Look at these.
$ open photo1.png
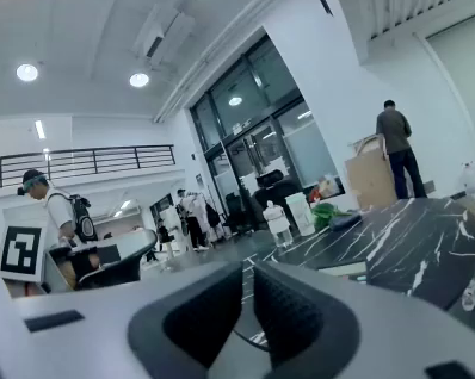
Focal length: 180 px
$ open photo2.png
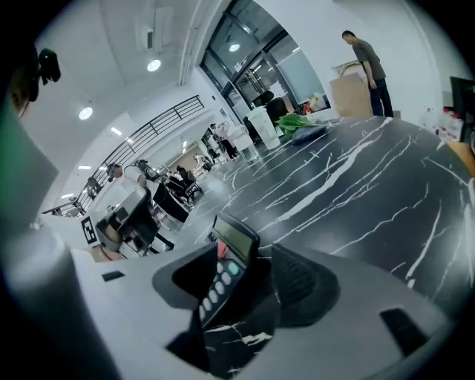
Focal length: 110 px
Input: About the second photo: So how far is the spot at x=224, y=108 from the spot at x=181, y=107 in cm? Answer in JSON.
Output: {"answer_cm": 193}
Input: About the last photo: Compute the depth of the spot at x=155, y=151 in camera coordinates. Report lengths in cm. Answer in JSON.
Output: {"answer_cm": 380}
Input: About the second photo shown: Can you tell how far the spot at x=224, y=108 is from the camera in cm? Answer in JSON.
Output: {"answer_cm": 390}
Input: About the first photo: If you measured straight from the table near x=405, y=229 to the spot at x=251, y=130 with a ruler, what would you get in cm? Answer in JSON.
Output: {"answer_cm": 418}
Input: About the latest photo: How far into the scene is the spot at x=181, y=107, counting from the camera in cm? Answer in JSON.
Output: {"answer_cm": 384}
